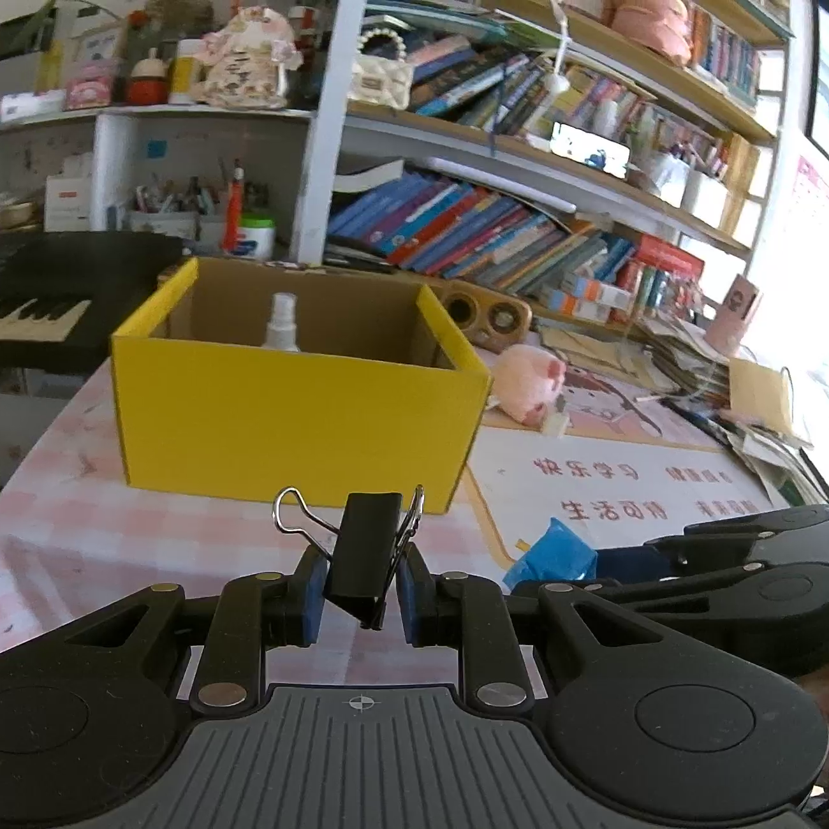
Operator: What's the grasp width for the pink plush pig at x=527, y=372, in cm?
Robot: 7.8cm
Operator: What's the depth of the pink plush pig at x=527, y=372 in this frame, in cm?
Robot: 48.2cm
